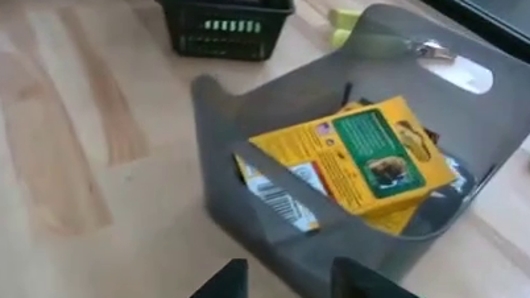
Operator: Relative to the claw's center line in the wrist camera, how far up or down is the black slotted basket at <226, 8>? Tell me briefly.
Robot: Target offset 0.085 meters up.
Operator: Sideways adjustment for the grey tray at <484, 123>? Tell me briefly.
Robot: Best guess: 0.146 meters right.
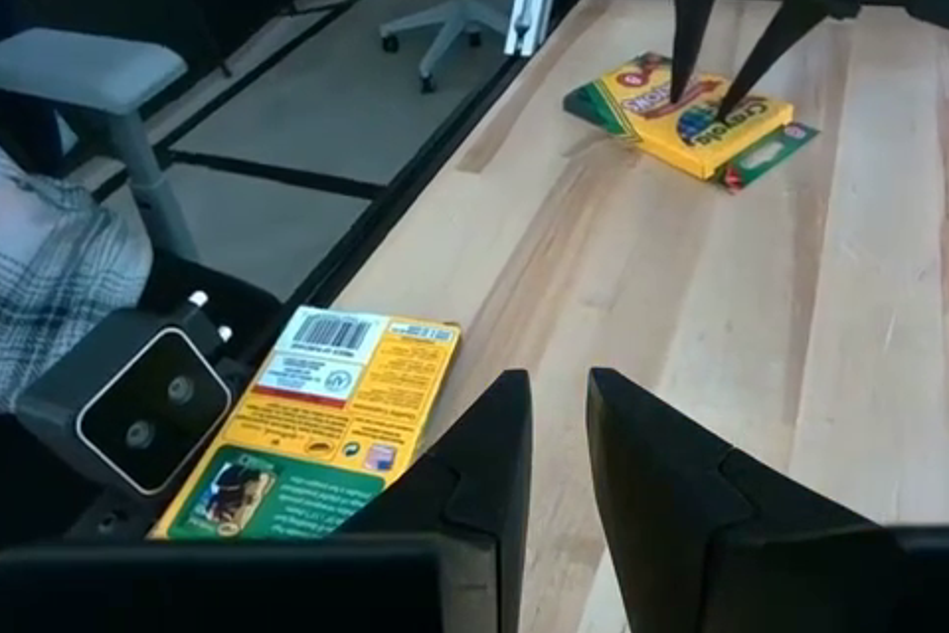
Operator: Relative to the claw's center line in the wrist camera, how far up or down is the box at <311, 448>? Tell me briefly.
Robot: Target offset 0.068 meters down.
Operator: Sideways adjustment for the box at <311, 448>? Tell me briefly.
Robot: Best guess: 0.076 meters left.
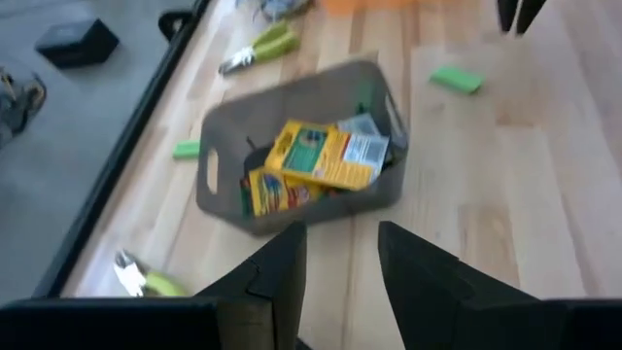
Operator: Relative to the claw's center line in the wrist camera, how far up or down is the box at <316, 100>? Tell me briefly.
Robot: Target offset 0.016 meters up.
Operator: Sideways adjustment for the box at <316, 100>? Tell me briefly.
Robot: Best guess: 0.008 meters left.
